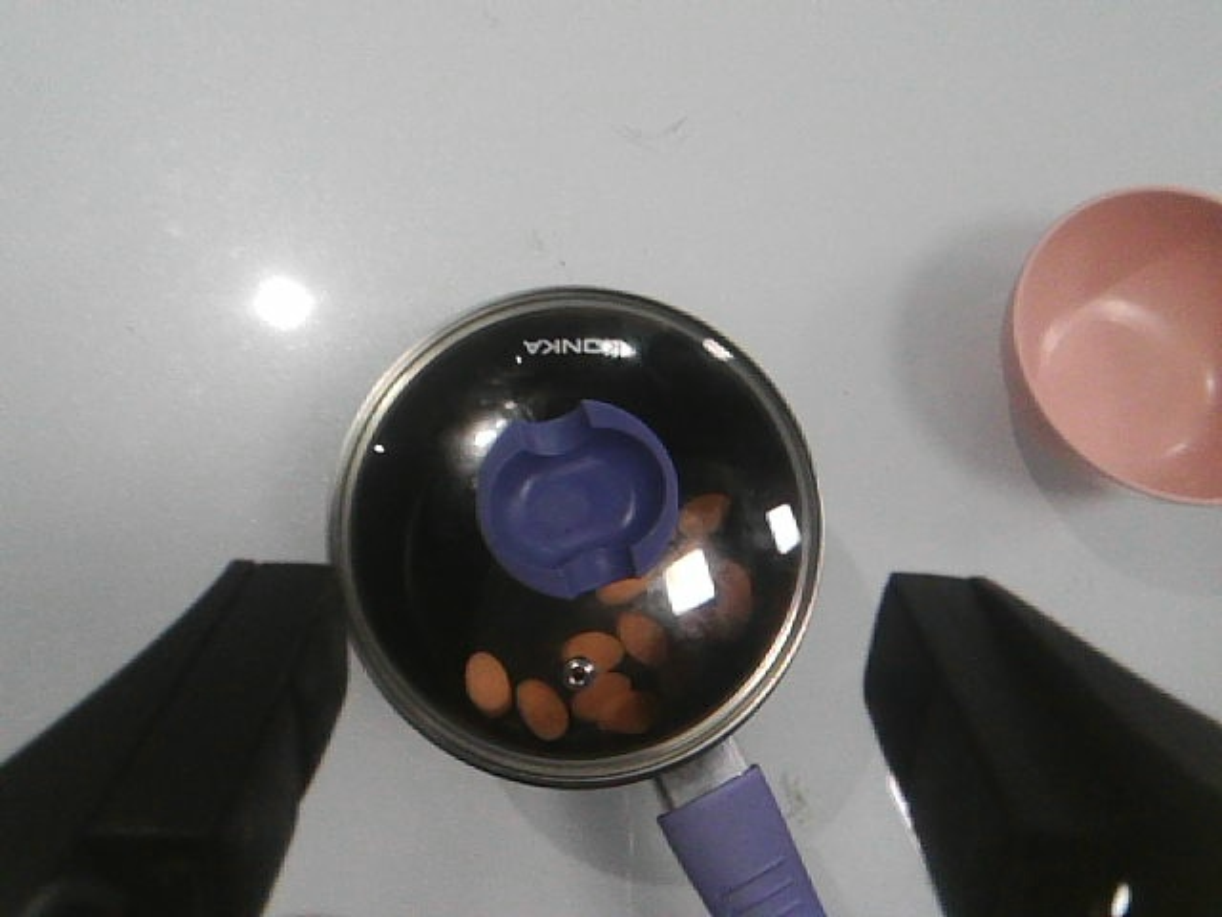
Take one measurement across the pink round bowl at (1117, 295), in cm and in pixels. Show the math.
Actual span ≈ 12.2 cm
Endpoints: (1116, 193), (1116, 478)
Span in pixels = 478 - 193 = 285 px
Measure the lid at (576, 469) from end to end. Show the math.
Actual span ≈ 16.7 cm
Endpoints: (576, 289), (576, 784)
Span in pixels = 784 - 289 = 495 px
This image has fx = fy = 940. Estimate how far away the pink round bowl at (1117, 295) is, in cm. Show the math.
Distance from the camera = focal length × actual span / span in pixels = 940 × 12.2 / 285 = 40.2 cm
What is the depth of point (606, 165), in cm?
45.6
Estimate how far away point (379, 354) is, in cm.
42.8
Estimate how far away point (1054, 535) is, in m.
0.415
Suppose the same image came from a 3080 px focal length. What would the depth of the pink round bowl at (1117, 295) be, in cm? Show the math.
Distance from the camera = focal length × actual span / span in pixels = 3080 × 12.2 / 285 = 131.8 cm
